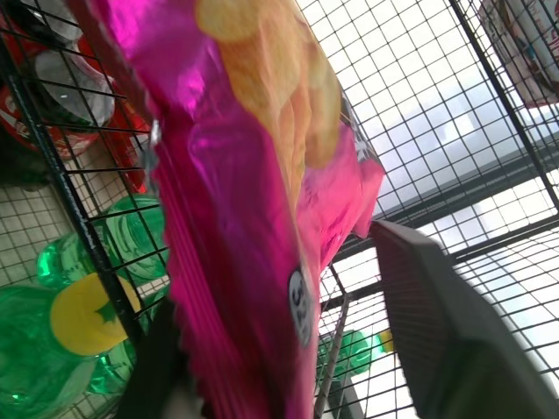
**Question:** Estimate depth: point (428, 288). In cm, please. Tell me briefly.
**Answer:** The distance between the lens and point (428, 288) is 6.8 cm.

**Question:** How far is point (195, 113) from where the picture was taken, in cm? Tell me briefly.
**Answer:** The range from the camera to point (195, 113) is 6.0 cm.

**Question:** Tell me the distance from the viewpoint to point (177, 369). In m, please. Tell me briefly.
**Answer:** Point (177, 369) sits 0.062 m from the camera.

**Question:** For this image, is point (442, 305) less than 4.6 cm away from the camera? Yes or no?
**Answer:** No.

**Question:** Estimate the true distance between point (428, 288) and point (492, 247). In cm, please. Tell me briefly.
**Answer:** As the crow flies, point (428, 288) to point (492, 247) is 28.3 cm.

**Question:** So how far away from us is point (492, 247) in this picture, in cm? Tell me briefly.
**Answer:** Looking through the camera, point (492, 247) is about 30.3 cm away.

